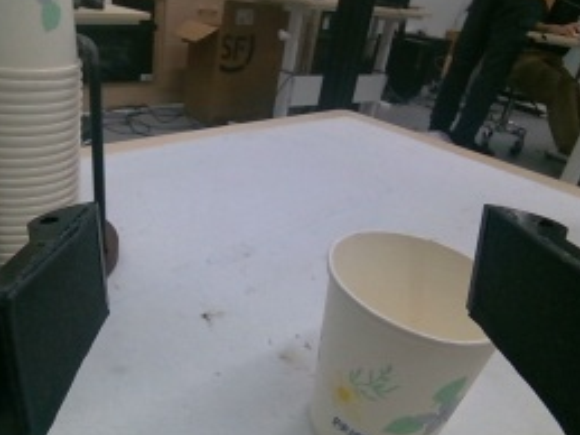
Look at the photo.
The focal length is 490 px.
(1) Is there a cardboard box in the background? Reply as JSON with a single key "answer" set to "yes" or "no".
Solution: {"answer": "yes"}
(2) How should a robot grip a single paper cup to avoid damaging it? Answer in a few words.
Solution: Gently, without crushing its sides
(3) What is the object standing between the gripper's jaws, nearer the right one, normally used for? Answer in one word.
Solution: Drinking
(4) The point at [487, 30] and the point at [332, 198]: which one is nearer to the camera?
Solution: point at [332, 198]
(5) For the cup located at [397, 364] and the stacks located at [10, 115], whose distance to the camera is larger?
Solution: stacks
